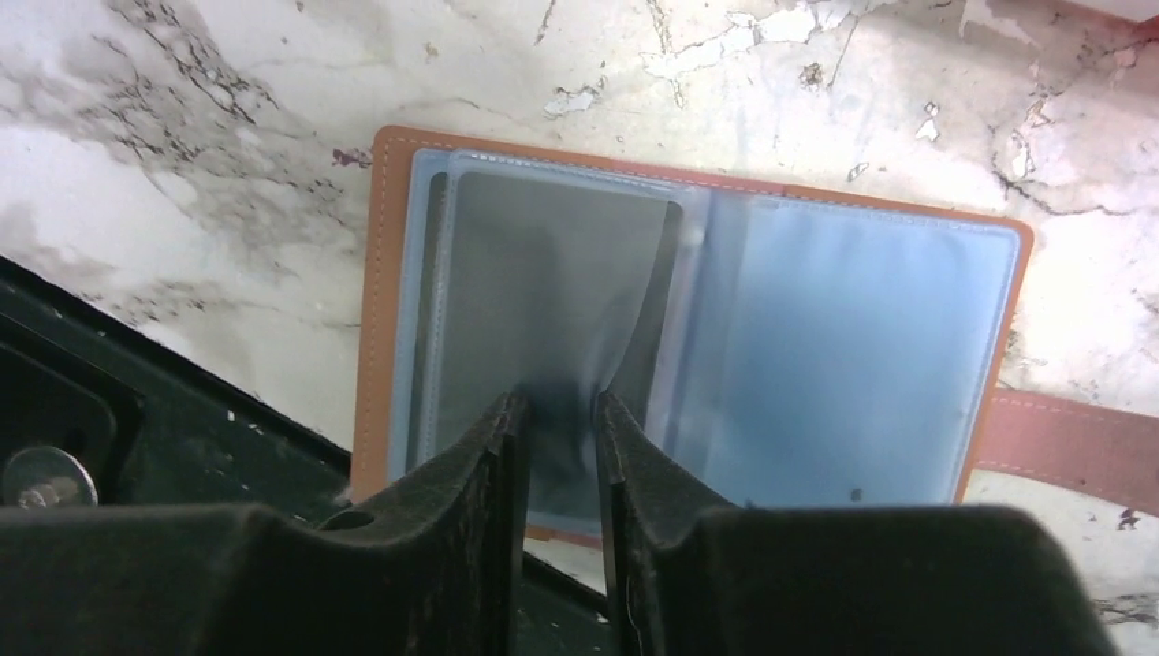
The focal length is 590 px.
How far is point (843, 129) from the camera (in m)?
0.142
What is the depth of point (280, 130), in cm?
15.6
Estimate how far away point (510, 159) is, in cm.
14.9
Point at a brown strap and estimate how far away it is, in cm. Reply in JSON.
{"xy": [1072, 444], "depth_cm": 14.9}
